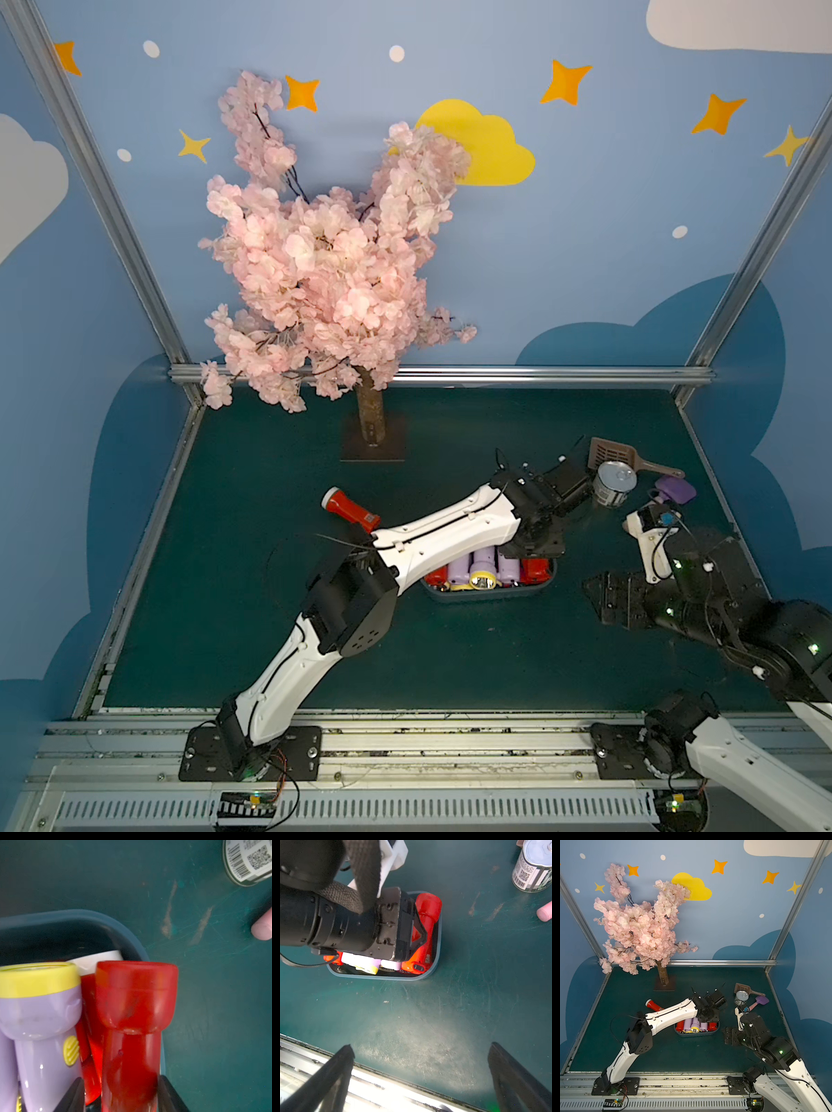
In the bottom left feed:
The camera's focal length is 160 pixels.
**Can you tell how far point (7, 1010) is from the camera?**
Roughly 7.2 cm.

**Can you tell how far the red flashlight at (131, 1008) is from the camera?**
Roughly 7.7 cm.

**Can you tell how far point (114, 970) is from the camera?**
Roughly 7.8 cm.

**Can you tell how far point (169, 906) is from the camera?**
Roughly 18.5 cm.

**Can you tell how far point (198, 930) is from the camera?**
Roughly 20.0 cm.

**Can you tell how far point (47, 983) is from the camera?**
Roughly 7.6 cm.

